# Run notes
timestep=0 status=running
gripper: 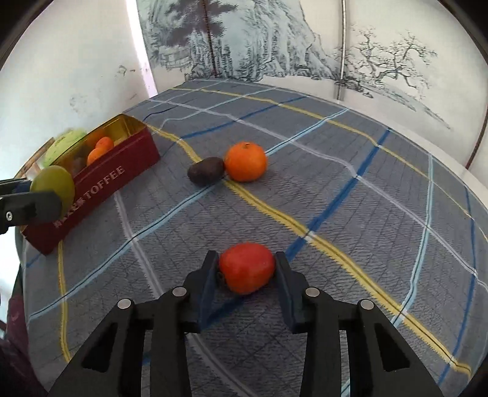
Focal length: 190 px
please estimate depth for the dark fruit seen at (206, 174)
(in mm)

169

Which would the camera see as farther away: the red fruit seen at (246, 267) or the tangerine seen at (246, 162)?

tangerine

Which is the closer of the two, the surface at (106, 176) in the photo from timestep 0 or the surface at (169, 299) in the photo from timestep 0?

surface at (169, 299) in the photo from timestep 0

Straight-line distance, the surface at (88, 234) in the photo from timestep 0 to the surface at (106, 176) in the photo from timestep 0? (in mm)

73

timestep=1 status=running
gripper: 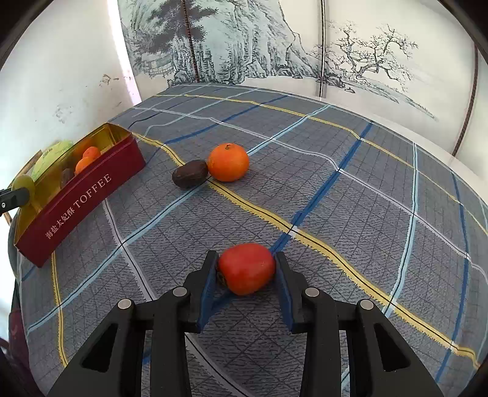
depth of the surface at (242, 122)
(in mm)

286

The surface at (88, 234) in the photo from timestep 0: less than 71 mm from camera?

no

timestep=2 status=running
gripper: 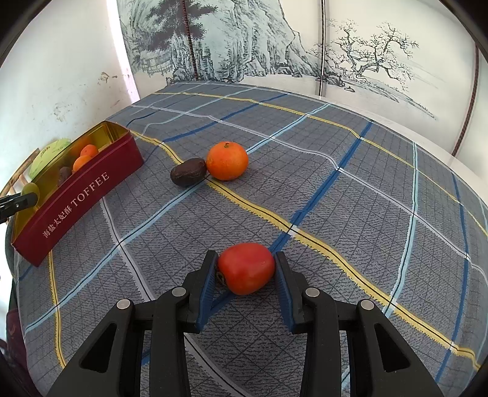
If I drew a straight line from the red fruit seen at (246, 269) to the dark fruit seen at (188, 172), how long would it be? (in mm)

109

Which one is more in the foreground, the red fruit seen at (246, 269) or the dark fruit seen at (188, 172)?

red fruit

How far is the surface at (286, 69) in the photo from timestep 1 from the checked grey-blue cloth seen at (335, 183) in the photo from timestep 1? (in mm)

518

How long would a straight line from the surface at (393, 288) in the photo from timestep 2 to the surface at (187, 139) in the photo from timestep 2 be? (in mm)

298

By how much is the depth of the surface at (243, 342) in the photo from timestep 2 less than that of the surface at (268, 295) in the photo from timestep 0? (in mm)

23

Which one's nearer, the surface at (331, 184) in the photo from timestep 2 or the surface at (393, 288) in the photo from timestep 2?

surface at (393, 288) in the photo from timestep 2

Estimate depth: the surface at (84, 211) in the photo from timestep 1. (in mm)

172

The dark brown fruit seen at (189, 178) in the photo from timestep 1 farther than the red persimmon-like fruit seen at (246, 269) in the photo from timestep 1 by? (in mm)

69

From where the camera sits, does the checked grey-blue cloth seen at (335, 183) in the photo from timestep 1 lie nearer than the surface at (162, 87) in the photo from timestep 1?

yes

